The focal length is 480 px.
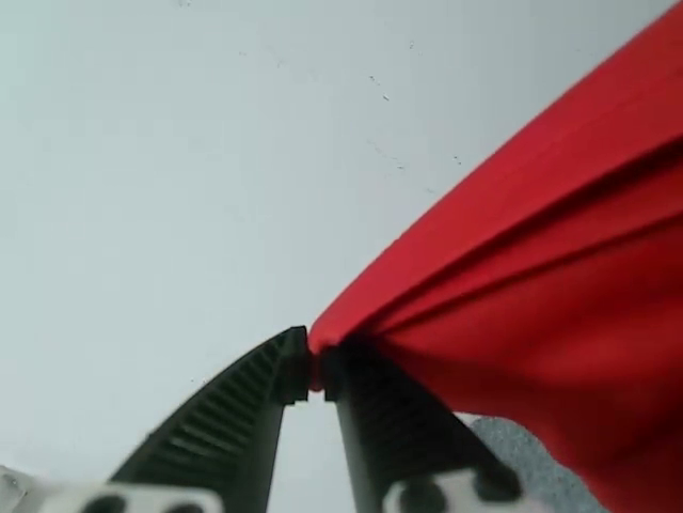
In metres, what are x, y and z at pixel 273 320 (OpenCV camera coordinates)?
(-0.041, 0.039, 0.302)

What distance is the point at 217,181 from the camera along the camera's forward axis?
26.4 cm

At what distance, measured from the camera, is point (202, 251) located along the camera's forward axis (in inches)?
11.08

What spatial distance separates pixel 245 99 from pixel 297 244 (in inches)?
3.29

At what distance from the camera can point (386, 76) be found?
24.2 cm

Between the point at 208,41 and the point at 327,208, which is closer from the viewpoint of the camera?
the point at 208,41

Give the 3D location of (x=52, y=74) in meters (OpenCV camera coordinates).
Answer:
(-0.142, -0.091, 0.239)

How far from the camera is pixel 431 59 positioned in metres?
0.239

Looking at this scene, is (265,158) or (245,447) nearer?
(245,447)

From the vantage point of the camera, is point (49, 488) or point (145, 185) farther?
point (49, 488)

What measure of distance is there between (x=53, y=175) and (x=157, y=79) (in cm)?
8.0

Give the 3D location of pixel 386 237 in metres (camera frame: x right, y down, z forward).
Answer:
(0.027, -0.011, 0.280)

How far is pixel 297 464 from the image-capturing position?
36.0 cm

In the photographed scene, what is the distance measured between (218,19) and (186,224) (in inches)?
4.26

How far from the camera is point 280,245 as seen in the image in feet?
0.922

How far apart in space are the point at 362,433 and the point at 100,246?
0.238 m

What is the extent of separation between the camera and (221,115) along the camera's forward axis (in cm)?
24.9

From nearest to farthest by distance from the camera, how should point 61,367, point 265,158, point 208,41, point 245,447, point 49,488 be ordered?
1. point 245,447
2. point 208,41
3. point 265,158
4. point 61,367
5. point 49,488

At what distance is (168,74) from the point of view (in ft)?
0.789

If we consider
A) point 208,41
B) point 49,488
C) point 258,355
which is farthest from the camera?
point 49,488

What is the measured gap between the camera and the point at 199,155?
0.258 m

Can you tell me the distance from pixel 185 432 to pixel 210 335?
0.731 feet

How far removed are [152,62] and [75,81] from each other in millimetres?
41
